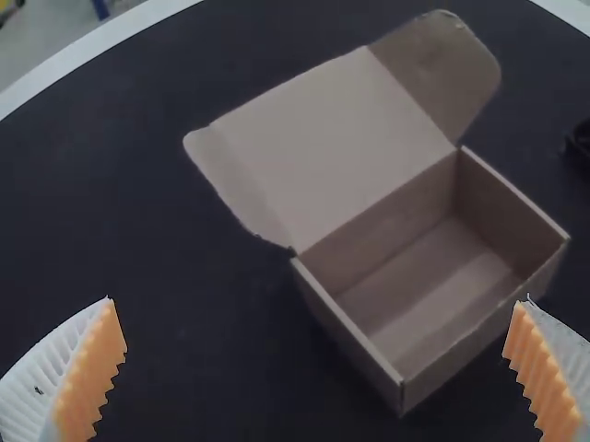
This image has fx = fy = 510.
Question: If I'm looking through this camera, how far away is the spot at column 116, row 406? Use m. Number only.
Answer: 0.409

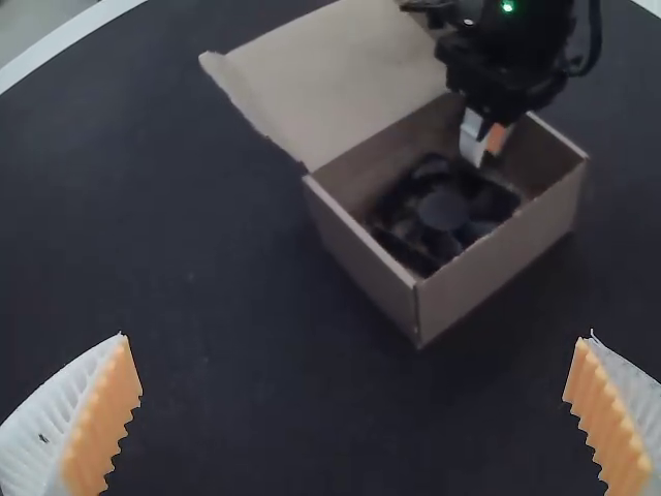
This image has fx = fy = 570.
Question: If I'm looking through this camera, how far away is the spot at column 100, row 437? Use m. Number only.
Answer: 0.107

